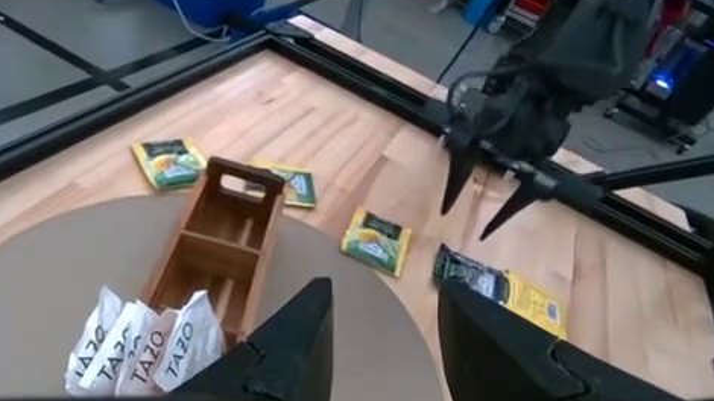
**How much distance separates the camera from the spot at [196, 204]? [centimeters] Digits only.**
40.9

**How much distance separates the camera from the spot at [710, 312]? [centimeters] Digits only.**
63.5

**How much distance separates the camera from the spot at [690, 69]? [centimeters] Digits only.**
353.5

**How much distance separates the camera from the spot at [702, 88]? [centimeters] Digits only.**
354.9

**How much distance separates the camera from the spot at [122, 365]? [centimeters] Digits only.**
26.2

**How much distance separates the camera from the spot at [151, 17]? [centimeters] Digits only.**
250.9

